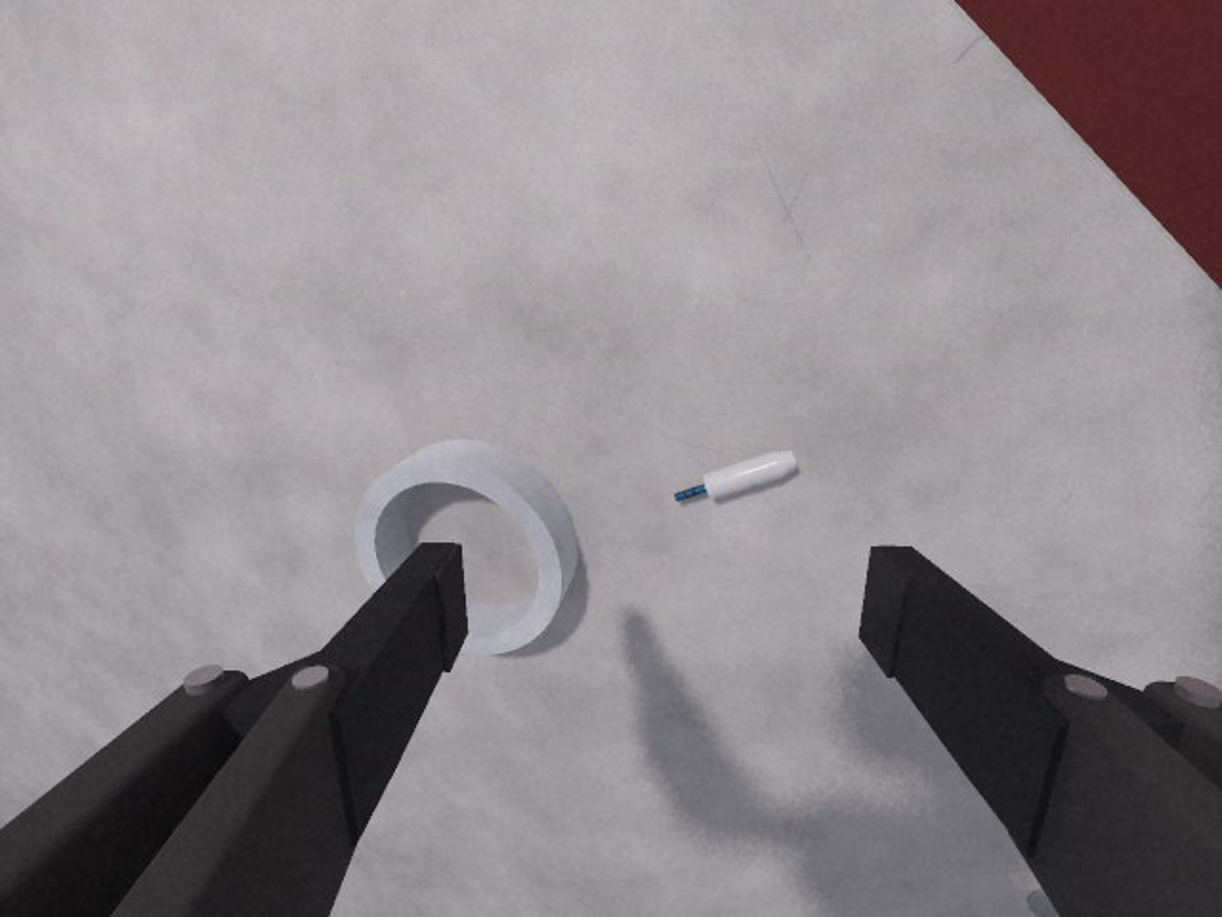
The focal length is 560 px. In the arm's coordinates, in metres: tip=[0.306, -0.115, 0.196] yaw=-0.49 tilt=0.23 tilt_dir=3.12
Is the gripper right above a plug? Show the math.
Plug: at (743, 474)
Where the gripper would land: (698, 445)
Error right in the picture ~ 0.017 m
Error up in the picture ~ -0.007 m
Picture right, in the arm's axes = (cos(yaw), sin(yaw)) = (cos(-0.49), sin(-0.49)) = (0.882, -0.471)
Picture up, in the arm's axes = (-sin(yaw), cos(yaw)) = (0.471, 0.882)
Move = error right * picture right + error up * picture up = 0.017 * (0.882, -0.471) + (-0.007) * (0.471, 0.882) = (0.012, -0.014) m
Target = tip + move = (0.306, -0.115) + (0.012, -0.014) = (0.318, -0.129) m
Length of the move = sqrt(0.012**2 + (-0.014)**2) = 0.018 m
Lined up (within 0.02 m)? 0.018 < 0.02, so yes
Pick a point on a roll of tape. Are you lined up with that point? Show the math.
Roll of tape: at (510, 491)
Where the gripper would land: (698, 445)
Error right in the picture ~ -0.071 m
Error up in the picture ~ -0.016 m
Picture right, in the arm's axes = (cos(yaw), sin(yaw)) = (cos(-0.49), sin(-0.49)) = (0.882, -0.471)
Picture up, in the arm's axes = (-sin(yaw), cos(yaw)) = (0.471, 0.882)
Move = error right * picture right + error up * picture up = -0.071 * (0.882, -0.471) + (-0.016) * (0.471, 0.882) = (-0.070, 0.019) m
Target = tip + move = (0.306, -0.115) + (-0.070, 0.019) = (0.236, -0.096) m
Length of the move = sqrt((-0.070)**2 + 0.019**2) = 0.073 m
Lined up (within 0.02 m)? 0.073 >= 0.02, so no
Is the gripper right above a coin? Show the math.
Coin: at (1041, 904)
Where the gripper would land: (698, 445)
Error right in the picture ~ 0.173 m
Error up in the picture ~ -0.215 m
Picture right, in the arm's axes = (cos(yaw), sin(yaw)) = (cos(-0.49), sin(-0.49)) = (0.882, -0.471)
Picture up, in the arm's axes = (-sin(yaw), cos(yaw)) = (0.471, 0.882)
Move = error right * picture right + error up * picture up = 0.173 * (0.882, -0.471) + (-0.215) * (0.471, 0.882) = (0.051, -0.271) m
Target = tip + move = (0.306, -0.115) + (0.051, -0.271) = (0.357, -0.386) m
Length of the move = sqrt(0.051**2 + (-0.271)**2) = 0.276 m
Lined up (within 0.02 m)? 0.276 >= 0.02, so no
